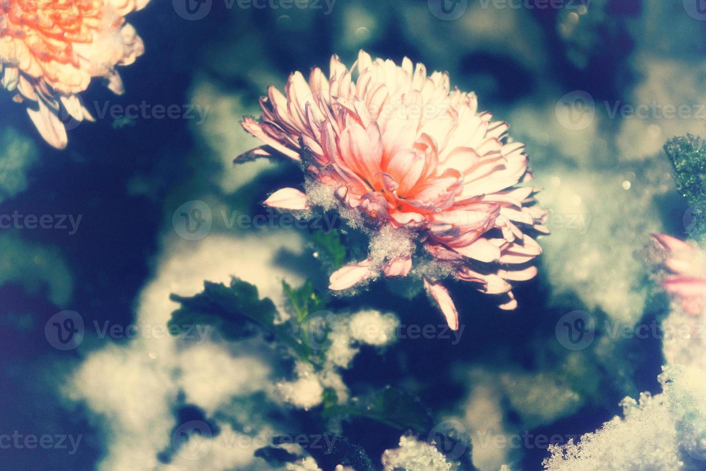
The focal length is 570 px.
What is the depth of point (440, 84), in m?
0.112
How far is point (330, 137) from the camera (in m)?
0.098
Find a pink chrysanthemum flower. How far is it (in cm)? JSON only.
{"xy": [408, 174], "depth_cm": 9.8}
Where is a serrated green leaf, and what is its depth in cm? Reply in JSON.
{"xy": [303, 300], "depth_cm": 11.0}
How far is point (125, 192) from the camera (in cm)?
11.3
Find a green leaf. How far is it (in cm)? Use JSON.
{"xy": [234, 313], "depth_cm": 11.0}
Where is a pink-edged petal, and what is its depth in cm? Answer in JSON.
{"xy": [443, 303], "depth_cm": 10.6}
